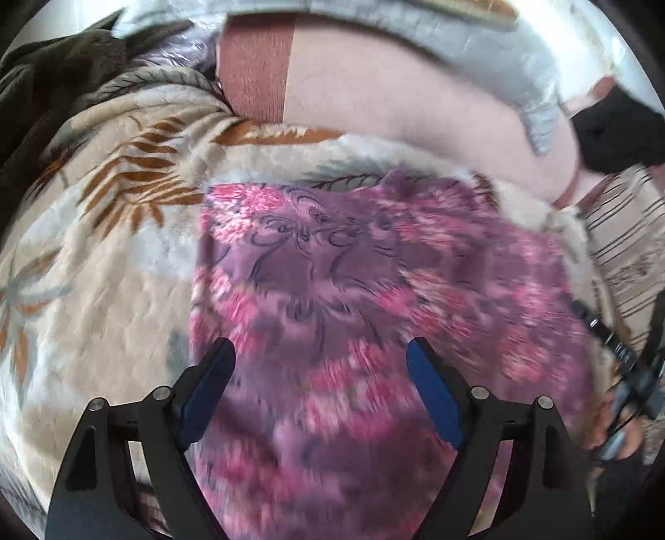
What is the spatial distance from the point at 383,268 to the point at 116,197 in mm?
228

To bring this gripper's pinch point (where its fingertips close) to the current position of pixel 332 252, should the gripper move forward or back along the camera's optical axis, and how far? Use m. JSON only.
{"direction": "forward", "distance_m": 0.043}

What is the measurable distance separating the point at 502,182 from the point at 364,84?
0.965ft

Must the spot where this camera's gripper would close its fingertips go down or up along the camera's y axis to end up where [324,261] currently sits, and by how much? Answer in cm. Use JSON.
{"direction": "up", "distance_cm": 4.2}

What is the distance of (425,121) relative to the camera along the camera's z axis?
274 millimetres

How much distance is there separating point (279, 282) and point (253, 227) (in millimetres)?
42

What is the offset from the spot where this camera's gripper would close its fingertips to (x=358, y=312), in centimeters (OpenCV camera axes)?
(2.5, -0.9, 3.4)

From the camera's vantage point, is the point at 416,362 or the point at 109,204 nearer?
the point at 416,362

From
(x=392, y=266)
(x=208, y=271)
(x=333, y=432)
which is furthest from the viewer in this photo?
(x=392, y=266)

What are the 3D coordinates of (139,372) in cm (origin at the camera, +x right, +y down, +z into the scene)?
(-11.3, 6.3, 12.2)

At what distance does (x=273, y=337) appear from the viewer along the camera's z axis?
0.140 metres

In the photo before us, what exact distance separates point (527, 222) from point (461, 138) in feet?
0.552

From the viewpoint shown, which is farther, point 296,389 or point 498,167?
point 498,167

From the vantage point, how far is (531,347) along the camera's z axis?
0.636ft

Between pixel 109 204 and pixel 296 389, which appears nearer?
pixel 296 389

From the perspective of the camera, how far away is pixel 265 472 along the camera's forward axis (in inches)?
4.28

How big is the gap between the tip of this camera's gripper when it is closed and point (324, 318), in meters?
0.024

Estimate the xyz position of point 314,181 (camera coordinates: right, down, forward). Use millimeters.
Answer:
(-5, -83, 223)

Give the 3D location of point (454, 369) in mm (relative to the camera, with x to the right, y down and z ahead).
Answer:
(51, 36, 82)

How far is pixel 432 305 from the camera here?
18.3 cm

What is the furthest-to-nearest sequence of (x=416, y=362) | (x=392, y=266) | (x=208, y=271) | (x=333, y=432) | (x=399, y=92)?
(x=399, y=92), (x=392, y=266), (x=208, y=271), (x=333, y=432), (x=416, y=362)

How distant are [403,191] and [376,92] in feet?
0.473

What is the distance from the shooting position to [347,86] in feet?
0.784

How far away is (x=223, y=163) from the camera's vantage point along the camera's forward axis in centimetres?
21.1

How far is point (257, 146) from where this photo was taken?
0.763 ft

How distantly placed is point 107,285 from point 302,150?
0.714 feet

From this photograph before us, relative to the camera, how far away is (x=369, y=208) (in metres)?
0.197
